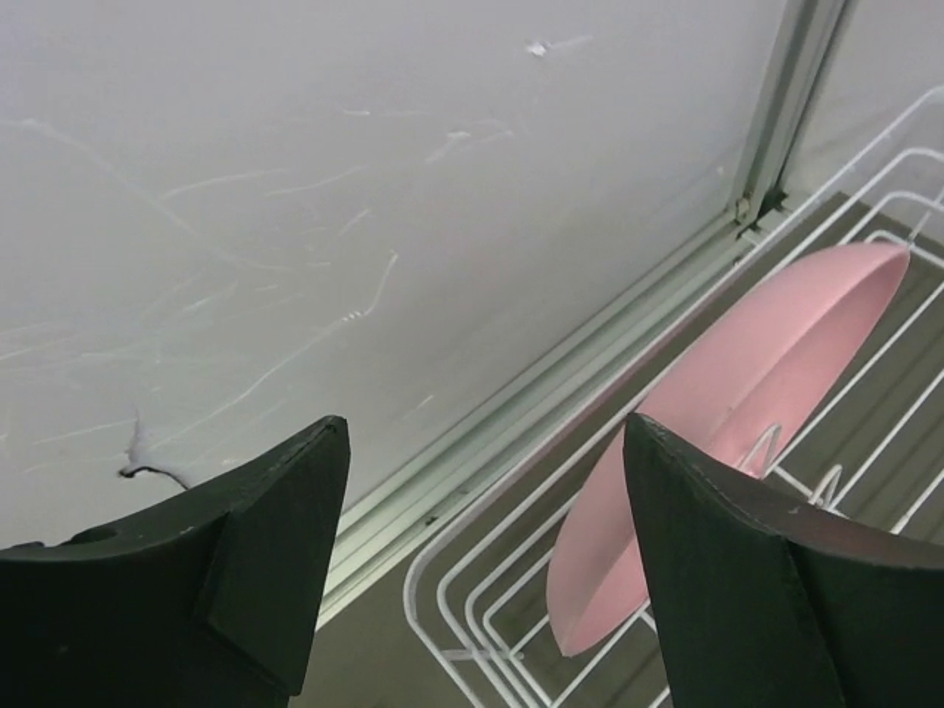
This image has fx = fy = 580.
right of the claw: the pink plate at (x=761, y=368)?
Yes
Which way is the rack at (x=863, y=460) from the gripper, left or right?
Right
camera to the pink plate at (x=761, y=368) distance pls
5.9 in
